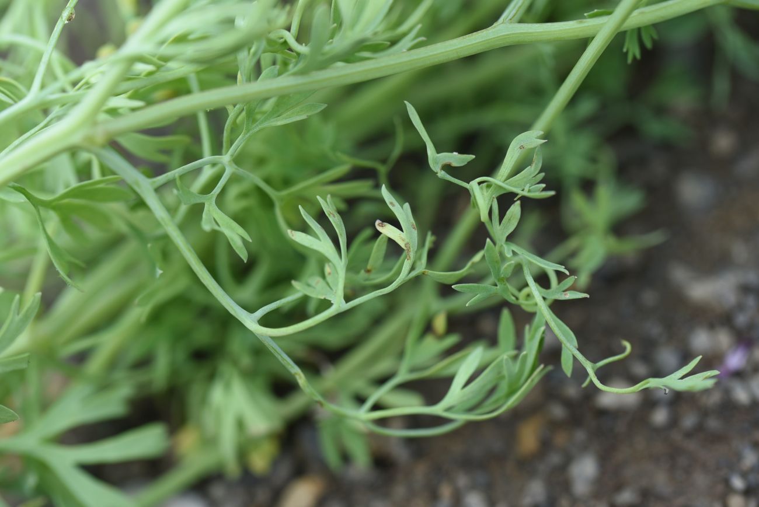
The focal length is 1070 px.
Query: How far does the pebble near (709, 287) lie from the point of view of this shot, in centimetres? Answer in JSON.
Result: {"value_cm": 23.7}
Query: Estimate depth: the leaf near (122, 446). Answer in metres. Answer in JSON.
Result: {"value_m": 0.220}
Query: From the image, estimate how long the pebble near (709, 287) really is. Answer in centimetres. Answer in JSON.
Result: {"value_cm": 1.6}
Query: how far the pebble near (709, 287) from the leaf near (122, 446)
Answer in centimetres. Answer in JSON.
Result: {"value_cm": 13.1}
